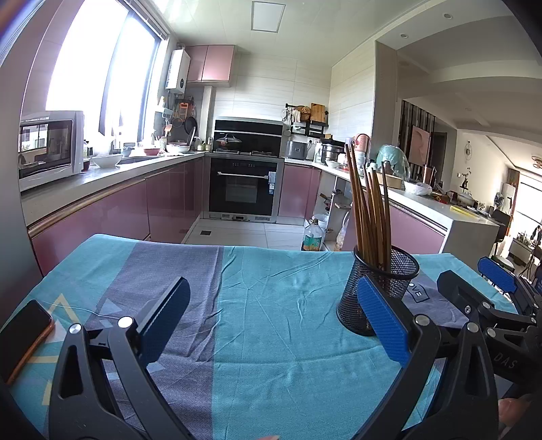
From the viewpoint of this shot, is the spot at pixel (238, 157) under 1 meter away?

no

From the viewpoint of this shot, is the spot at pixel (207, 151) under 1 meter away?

no

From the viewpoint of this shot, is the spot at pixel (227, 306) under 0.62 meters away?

yes

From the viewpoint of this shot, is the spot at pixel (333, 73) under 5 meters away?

yes

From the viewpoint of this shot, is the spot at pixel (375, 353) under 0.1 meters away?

no

